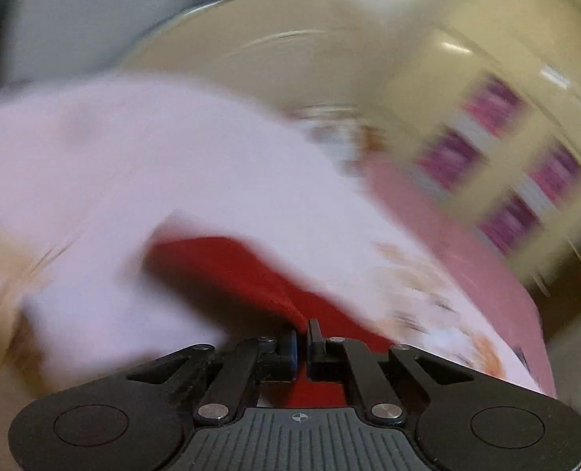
At what distance from the camera does the spot at (534,105) appear?
A: 153 centimetres
B: 92 centimetres
C: 253 centimetres
A
What distance separates the spot at (176,98) from the camera?
A: 15 centimetres
B: 25 centimetres
C: 43 centimetres
B
Which is nearer in depth, the spot at (489,152) or the spot at (432,184)?
A: the spot at (432,184)
B: the spot at (489,152)
B
So how far away from us is the spot at (522,230) in this picture?
A: 189 centimetres
B: 111 centimetres
C: 65 centimetres
D: 323 centimetres
A
From the camera, how far is the spot at (450,138)?
A: 203 centimetres
B: 99 centimetres
C: 415 centimetres
D: 848 centimetres
A
Find the distance between the spot at (510,312) and the camera.
A: 41 centimetres
B: 66 centimetres
C: 105 centimetres
C
What distance is there between the spot at (176,98) and the spot at (450,138)?
A: 234 centimetres
B: 112 centimetres
A
